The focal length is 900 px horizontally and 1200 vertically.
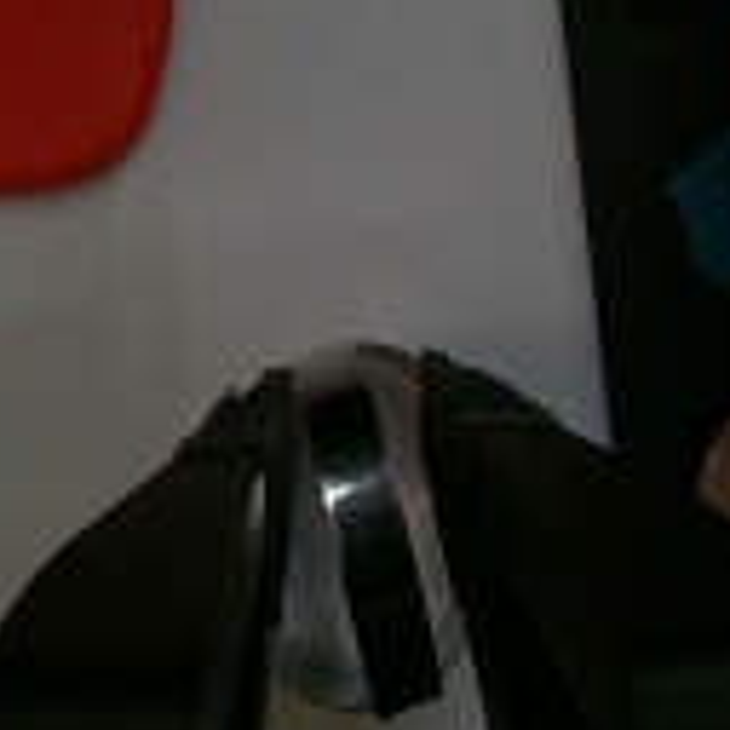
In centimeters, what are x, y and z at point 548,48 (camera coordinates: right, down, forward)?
(4.3, -5.6, 21.4)

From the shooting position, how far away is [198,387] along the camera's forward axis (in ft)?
0.673

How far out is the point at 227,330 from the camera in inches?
8.12

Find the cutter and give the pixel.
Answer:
(365,531)

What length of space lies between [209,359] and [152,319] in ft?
0.050

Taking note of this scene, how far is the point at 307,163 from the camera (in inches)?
8.25

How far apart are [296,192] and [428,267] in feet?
0.110

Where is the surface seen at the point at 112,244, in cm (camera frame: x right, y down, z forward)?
(-5.9, -2.1, 20.7)

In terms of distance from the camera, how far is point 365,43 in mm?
212

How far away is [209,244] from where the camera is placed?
208 mm

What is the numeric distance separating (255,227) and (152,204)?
0.082ft

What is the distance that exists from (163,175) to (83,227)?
0.021 m

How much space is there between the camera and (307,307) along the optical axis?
207mm

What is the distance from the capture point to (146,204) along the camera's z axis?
208 mm

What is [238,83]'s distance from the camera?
0.210 m
